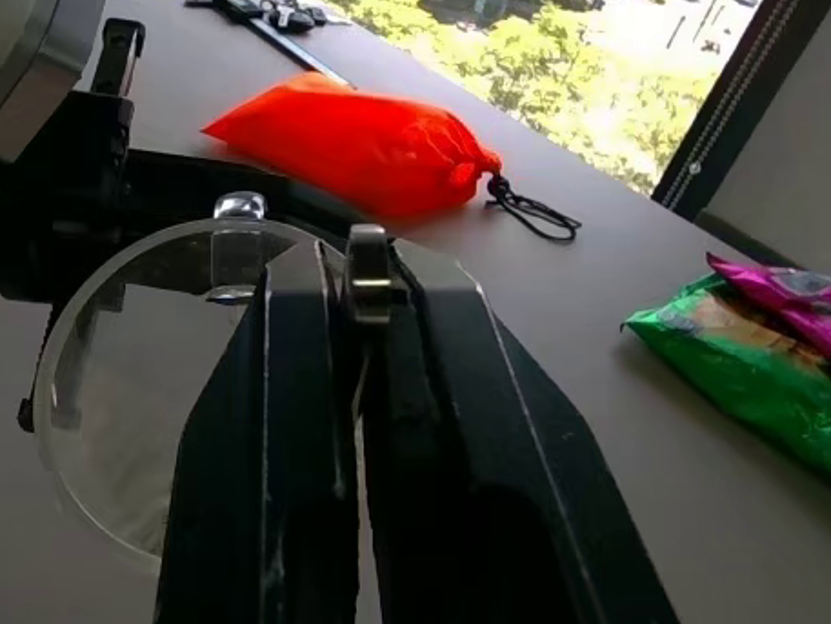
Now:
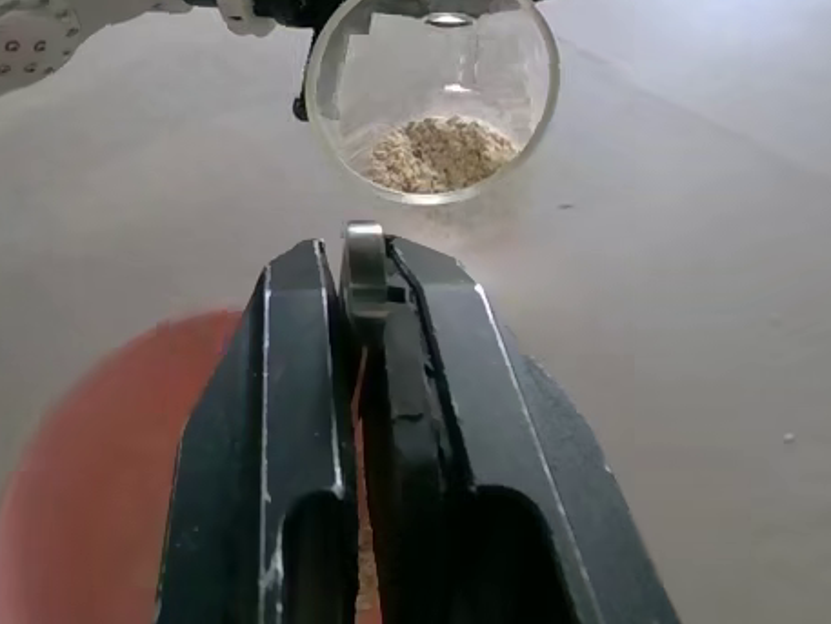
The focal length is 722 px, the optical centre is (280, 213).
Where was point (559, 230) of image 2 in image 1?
out of view
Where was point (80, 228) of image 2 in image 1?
out of view
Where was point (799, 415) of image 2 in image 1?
out of view
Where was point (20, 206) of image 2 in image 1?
out of view
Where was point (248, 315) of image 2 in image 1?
on the gripper
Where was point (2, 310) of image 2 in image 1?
out of view
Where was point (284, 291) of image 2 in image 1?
on the gripper
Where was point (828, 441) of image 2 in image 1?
out of view
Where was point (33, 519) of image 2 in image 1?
out of view
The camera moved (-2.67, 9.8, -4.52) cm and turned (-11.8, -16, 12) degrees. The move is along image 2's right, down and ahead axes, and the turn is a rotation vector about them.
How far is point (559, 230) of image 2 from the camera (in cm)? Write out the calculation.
In image 1: out of view, so can't triangulate
Depth: about 30.5 cm
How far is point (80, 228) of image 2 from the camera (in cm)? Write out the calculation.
In image 1: out of view, so can't triangulate
Depth: about 37.0 cm
